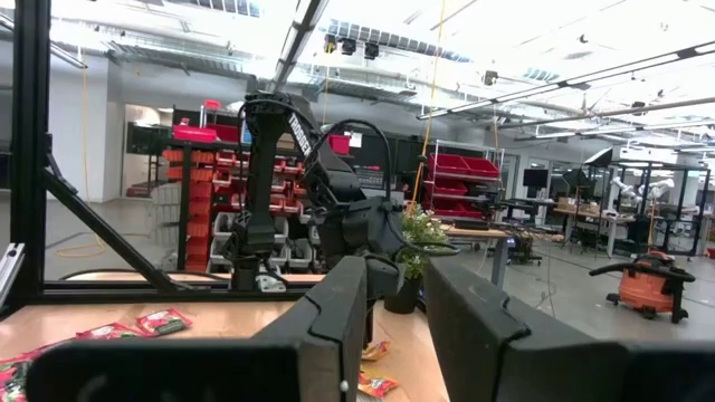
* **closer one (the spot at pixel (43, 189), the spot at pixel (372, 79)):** spot at pixel (43, 189)
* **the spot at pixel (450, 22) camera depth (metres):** 3.81
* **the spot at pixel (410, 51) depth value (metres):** 4.27
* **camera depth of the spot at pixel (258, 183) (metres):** 0.68
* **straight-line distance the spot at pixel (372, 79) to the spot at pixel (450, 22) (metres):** 1.40
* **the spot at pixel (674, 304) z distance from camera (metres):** 3.36
